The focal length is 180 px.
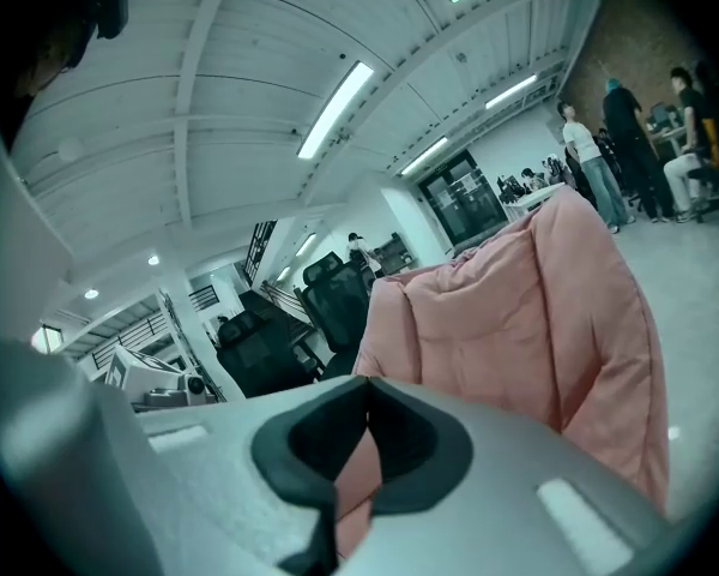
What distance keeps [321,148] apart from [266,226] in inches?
106.75

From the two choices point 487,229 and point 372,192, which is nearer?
point 372,192

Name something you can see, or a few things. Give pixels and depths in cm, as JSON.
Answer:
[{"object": "backrest", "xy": [525, 329], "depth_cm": 28.6}]

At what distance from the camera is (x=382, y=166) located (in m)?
3.662

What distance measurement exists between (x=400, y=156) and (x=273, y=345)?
4449 millimetres

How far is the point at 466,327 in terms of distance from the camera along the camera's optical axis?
15.51 inches

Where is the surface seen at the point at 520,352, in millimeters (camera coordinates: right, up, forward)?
(335, -135, 286)

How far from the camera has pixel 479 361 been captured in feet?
1.188

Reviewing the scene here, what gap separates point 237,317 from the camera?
1.225 meters

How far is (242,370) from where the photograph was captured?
1.100 m

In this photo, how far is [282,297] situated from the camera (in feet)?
18.019

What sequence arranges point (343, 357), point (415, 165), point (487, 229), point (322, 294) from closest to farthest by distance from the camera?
point (343, 357) → point (322, 294) → point (415, 165) → point (487, 229)

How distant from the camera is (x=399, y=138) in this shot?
2892 millimetres

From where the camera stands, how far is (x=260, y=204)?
2796 millimetres

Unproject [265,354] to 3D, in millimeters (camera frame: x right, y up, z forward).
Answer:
(-689, -482, 1202)

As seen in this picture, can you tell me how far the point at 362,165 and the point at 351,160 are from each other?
0.385 meters

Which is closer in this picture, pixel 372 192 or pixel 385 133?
pixel 385 133

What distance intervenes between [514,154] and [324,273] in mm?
5225
